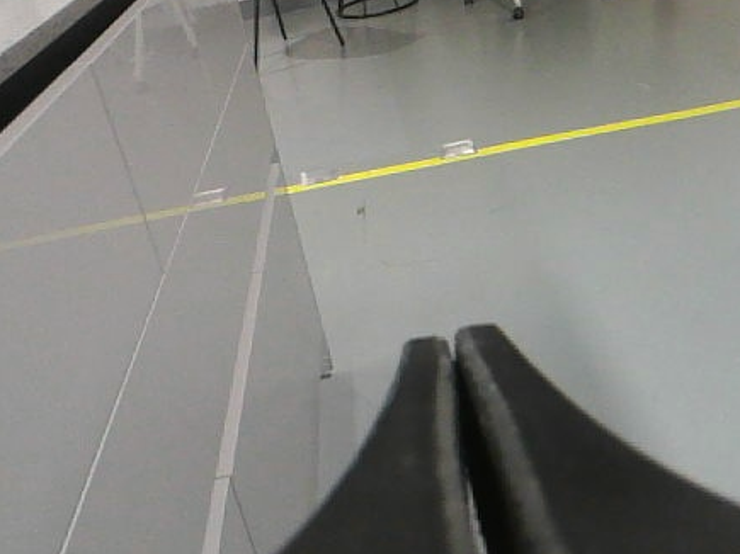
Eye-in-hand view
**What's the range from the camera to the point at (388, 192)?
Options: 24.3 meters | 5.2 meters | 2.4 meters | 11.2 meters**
2.4 meters

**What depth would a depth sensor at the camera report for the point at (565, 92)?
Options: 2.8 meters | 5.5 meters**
2.8 meters

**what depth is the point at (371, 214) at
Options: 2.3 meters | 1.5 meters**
2.3 meters

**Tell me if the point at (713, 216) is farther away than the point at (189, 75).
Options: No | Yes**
Yes

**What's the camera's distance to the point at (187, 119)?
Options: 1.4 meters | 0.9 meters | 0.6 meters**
0.9 meters

